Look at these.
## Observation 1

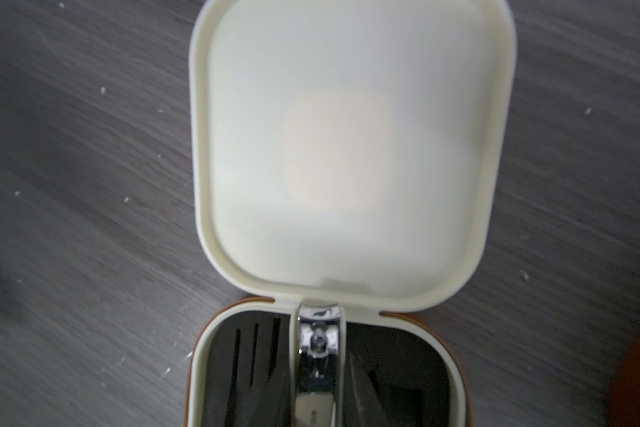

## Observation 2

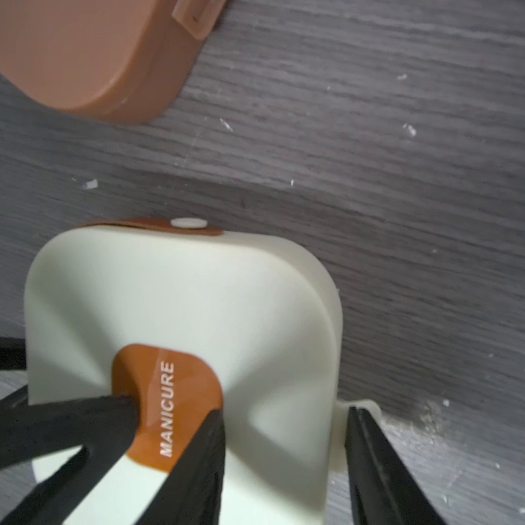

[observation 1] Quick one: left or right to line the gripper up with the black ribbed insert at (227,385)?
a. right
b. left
b
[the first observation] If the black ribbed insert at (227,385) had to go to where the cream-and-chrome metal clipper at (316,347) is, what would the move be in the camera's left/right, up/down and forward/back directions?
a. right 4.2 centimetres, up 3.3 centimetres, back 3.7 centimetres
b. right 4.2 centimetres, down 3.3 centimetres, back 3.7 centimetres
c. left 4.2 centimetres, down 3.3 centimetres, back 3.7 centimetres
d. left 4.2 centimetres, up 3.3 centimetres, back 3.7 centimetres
a
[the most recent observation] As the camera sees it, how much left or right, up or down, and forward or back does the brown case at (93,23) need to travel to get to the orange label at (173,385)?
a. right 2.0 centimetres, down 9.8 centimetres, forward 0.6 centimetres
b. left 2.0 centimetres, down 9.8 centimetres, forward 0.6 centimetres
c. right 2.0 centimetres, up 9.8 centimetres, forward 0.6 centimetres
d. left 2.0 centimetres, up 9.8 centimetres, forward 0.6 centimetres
a
